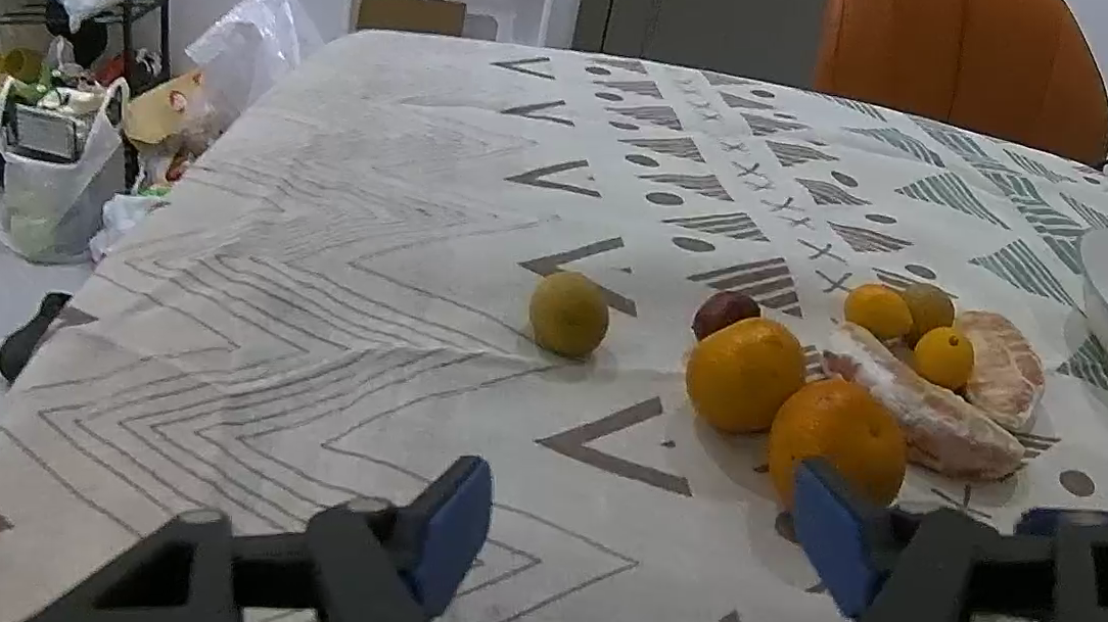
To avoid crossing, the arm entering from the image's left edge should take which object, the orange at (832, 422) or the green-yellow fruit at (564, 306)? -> the green-yellow fruit
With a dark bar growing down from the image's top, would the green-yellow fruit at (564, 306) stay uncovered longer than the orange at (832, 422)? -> no
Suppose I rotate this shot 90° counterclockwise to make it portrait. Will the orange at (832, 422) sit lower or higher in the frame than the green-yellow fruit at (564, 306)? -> higher
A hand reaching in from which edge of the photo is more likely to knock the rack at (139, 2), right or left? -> left
